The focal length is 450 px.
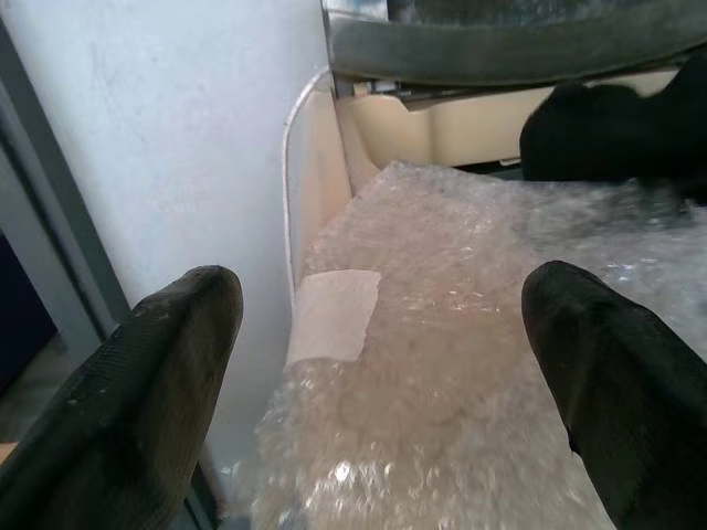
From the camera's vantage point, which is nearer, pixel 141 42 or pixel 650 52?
pixel 650 52

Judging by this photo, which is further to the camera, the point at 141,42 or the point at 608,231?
the point at 141,42

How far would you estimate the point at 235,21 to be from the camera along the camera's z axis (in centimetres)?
52.4

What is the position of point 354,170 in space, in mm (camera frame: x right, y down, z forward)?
(-2, -49, 242)

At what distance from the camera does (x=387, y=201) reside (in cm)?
19.0

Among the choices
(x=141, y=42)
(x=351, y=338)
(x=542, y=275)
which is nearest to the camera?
(x=542, y=275)

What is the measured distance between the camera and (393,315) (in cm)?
14.4

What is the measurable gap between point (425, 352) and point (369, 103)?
324 millimetres

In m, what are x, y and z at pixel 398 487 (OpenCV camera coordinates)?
(0.010, 0.059, 0.117)

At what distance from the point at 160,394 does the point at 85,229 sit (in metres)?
0.642

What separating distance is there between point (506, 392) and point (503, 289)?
34 millimetres

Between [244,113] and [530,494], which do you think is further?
[244,113]

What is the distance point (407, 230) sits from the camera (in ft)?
0.562

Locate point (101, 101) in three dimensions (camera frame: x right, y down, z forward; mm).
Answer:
(-315, -197, 551)

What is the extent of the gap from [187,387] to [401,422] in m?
0.070

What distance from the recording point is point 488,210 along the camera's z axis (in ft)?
0.557

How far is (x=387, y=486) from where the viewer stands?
0.118 m

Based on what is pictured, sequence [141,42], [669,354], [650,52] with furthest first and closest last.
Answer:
[141,42] > [650,52] > [669,354]

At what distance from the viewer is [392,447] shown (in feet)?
0.396

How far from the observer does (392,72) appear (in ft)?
1.366

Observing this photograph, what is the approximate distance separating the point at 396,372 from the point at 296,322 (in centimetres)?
4.4

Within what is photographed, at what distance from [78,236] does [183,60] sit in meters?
0.266

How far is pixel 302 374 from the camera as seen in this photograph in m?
0.143
